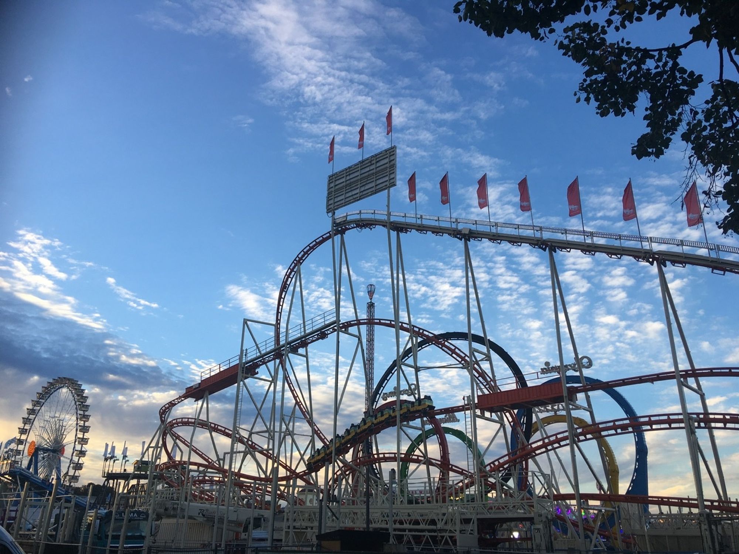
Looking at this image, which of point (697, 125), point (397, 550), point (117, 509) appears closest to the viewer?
point (697, 125)

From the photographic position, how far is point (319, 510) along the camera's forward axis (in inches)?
822

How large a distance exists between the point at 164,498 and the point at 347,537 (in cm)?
1906

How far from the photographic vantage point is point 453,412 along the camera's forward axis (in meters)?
25.2

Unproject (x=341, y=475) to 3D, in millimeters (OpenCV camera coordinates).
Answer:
(-1392, 9891, 28562)

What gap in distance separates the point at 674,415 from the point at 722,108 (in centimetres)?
1280

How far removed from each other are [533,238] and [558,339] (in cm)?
415

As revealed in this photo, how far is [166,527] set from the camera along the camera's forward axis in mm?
26500

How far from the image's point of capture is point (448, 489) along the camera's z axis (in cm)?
2019

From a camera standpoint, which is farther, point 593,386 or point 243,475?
point 243,475

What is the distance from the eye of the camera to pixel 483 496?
70.5 ft

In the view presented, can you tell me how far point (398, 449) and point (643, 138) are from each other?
49.0 ft

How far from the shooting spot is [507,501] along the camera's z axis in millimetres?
18234

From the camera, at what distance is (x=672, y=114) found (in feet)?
30.3

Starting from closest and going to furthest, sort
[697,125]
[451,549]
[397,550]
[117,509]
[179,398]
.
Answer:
[697,125]
[397,550]
[451,549]
[117,509]
[179,398]

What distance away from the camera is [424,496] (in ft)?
71.9

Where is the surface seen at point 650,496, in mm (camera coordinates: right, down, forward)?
(9431, 7375, 19188)

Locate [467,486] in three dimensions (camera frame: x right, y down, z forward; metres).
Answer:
(4.29, 9.15, 25.02)

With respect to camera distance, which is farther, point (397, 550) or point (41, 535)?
point (41, 535)

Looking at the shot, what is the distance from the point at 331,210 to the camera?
28.0 meters

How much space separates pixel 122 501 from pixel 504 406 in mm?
30066

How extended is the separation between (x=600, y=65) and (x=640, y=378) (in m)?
14.9

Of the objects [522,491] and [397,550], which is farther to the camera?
[522,491]
